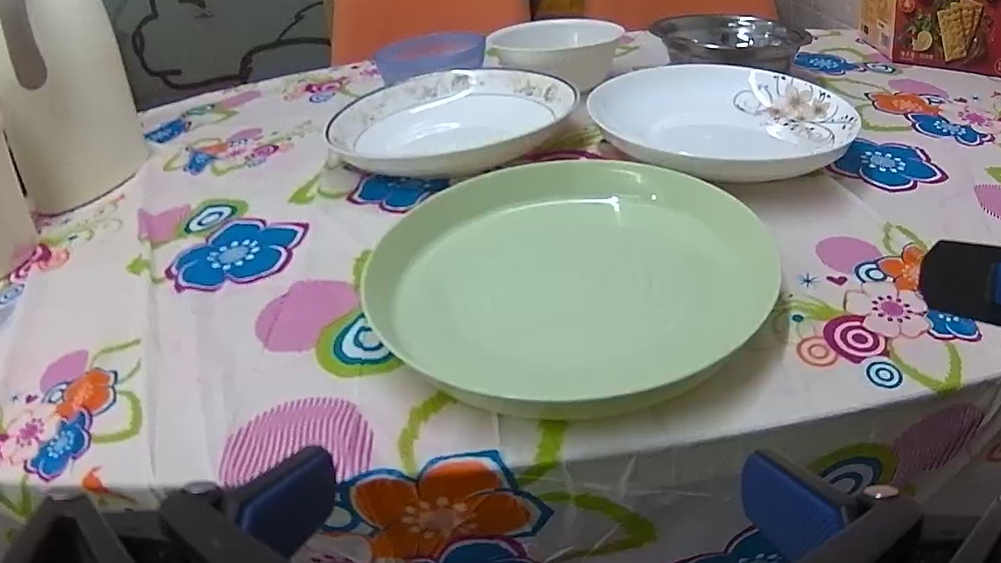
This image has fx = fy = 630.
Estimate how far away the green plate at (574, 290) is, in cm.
26.3
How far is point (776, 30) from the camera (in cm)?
50.2
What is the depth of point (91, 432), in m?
0.218
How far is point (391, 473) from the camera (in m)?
0.202
